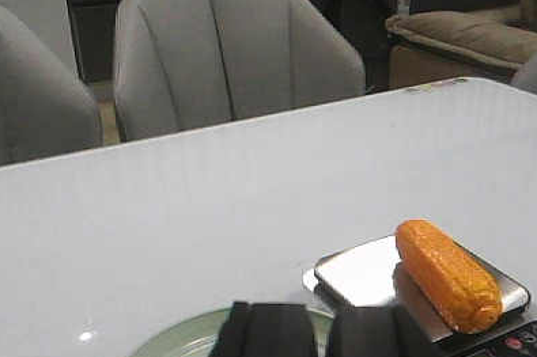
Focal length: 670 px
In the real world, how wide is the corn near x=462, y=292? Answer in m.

Just about 0.045m.

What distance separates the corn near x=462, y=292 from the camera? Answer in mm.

Its depth is about 476mm.

